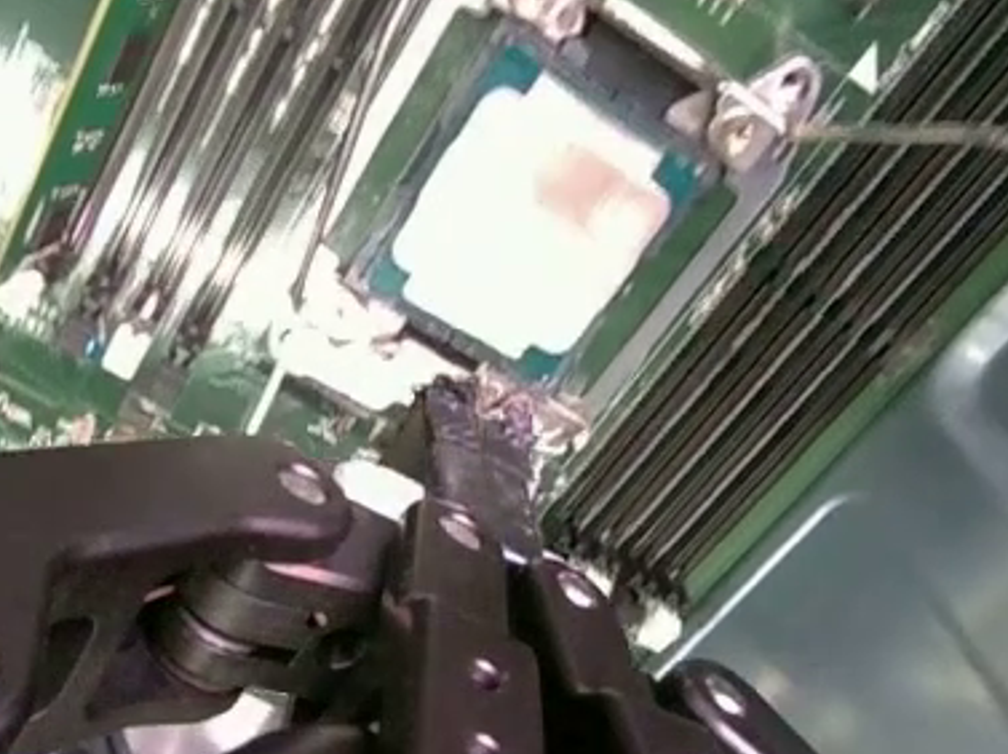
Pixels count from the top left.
the cpu, width
I need it in centimetres. Answer in a sentence.
To fit around the cpu, the fingers should spread 4.3 centimeters.
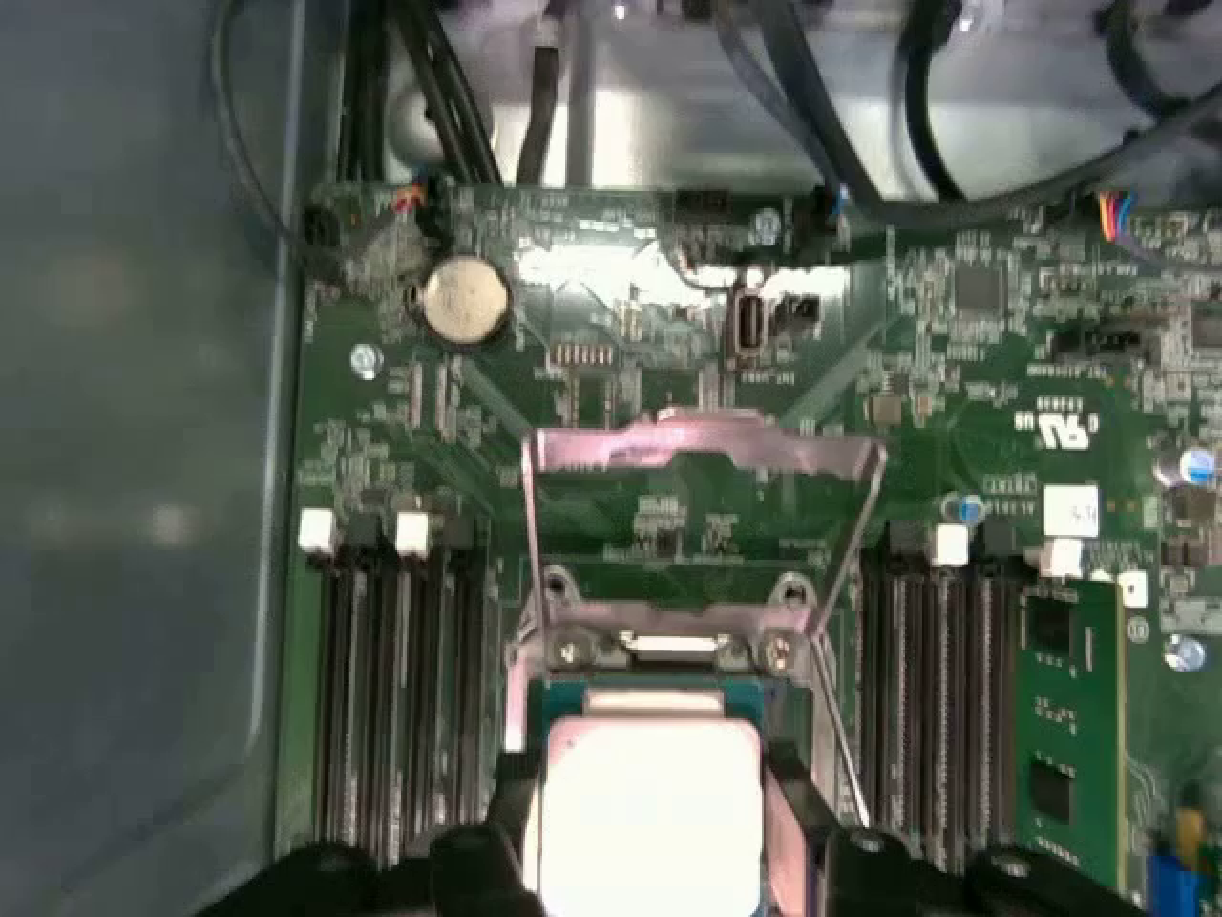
the coin battery, width
I need it in centimetres. Answer in a sentence.
To fit around the coin battery, the fingers should spread 2.3 centimeters.
